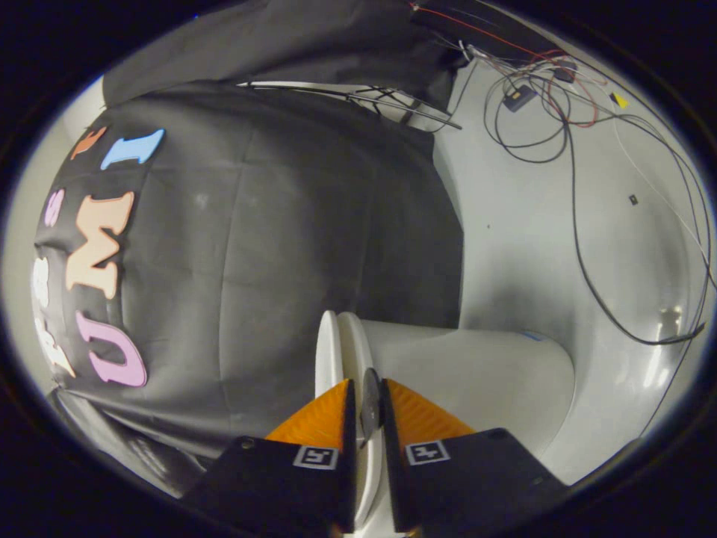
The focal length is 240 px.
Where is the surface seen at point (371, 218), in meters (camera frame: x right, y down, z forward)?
(0.032, -0.145, 0.592)

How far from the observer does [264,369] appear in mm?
542

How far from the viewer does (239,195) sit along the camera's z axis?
1.722 feet

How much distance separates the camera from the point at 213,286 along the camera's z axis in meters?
0.521

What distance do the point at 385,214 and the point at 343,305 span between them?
0.283 m

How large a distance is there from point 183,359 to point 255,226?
464mm

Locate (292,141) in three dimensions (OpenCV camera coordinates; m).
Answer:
(-0.185, -0.400, 0.554)

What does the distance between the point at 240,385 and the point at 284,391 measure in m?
0.127

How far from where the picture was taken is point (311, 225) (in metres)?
0.557

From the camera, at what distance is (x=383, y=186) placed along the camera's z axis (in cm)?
60.1

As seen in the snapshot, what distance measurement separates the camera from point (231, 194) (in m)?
0.522

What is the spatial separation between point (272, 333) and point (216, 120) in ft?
2.479

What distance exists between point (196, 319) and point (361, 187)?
0.581 m

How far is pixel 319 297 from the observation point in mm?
567

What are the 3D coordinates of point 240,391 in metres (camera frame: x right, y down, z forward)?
(-0.334, 0.389, 0.527)

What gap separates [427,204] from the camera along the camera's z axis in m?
0.604

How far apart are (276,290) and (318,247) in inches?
6.03

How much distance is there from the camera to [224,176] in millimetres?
518
